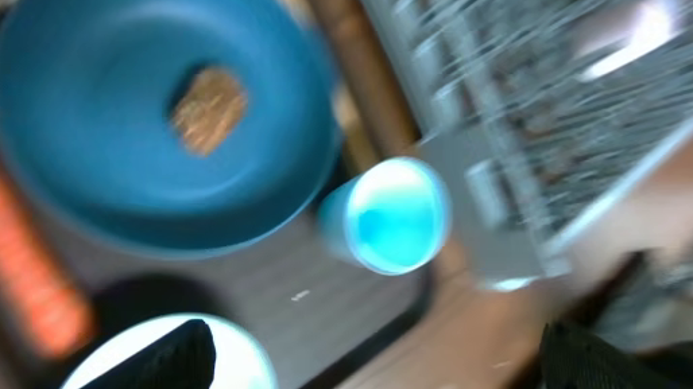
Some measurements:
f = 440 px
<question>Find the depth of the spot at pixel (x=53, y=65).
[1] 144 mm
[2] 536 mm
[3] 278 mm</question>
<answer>[3]</answer>
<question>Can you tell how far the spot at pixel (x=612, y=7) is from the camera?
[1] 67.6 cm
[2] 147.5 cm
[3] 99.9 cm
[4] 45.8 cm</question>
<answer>[4]</answer>
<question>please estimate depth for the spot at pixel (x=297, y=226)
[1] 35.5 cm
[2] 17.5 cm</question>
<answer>[1]</answer>
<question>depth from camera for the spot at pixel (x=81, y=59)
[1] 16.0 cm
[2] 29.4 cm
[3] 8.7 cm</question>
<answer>[2]</answer>
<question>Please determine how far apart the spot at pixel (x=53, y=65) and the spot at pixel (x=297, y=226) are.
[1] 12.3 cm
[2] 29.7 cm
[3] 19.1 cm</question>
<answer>[3]</answer>
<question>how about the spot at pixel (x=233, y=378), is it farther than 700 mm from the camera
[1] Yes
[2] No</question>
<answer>[2]</answer>
